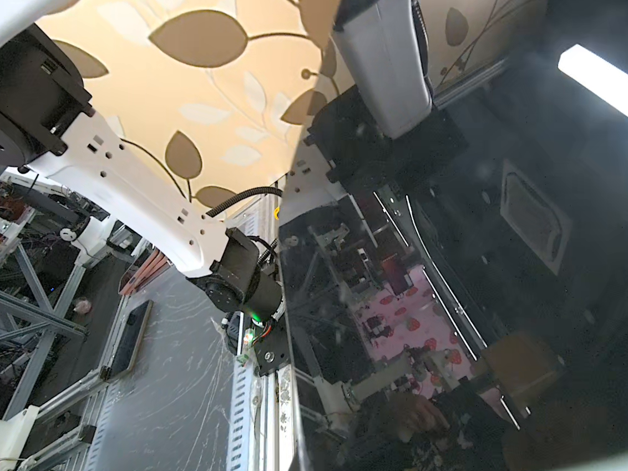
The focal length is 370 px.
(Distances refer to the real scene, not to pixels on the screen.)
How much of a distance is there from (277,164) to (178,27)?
27.7cm

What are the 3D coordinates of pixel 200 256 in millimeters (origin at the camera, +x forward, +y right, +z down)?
(447, -131, 24)

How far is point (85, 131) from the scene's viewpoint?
14.12 inches

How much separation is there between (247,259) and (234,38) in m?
0.358

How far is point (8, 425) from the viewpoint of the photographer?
0.859m

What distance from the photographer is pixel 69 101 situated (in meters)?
0.349

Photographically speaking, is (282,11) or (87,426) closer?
(282,11)

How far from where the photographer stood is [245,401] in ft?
1.675

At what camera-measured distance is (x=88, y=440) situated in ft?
2.353

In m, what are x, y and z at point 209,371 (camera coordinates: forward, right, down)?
(0.599, -0.164, 0.205)

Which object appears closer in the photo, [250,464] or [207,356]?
[250,464]

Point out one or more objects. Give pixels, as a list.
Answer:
- glossy screen (540, 302)

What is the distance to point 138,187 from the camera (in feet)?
1.305

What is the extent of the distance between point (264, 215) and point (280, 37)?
29.6cm

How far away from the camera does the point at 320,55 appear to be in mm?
656

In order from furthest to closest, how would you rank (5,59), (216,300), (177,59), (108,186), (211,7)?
(177,59)
(211,7)
(216,300)
(108,186)
(5,59)

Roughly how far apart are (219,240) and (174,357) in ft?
1.075

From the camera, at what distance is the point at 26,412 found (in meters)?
0.889
